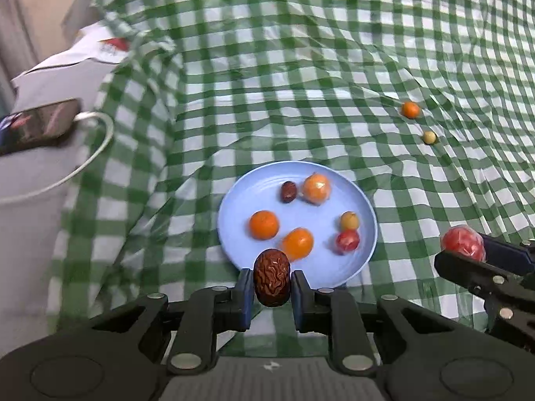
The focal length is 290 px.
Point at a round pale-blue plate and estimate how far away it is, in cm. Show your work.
Position in the image: (243, 195)
Edges: (221, 202), (376, 241)
Span in the image = sqrt((376 - 221)^2 + (241 - 202)^2) = 160 px
Actual span ≈ 20.1 cm
Distance = focal length * actual span / span in the image = 290 * 20.1 / 160 = 36.4 cm
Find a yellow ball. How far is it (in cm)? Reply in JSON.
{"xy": [429, 137], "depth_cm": 48.3}
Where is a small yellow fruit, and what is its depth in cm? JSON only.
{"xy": [349, 220], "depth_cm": 36.2}
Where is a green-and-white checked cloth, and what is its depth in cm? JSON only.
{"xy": [282, 62], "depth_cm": 58.0}
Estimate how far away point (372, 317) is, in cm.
8.9
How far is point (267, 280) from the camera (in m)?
0.136
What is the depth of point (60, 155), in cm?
25.2
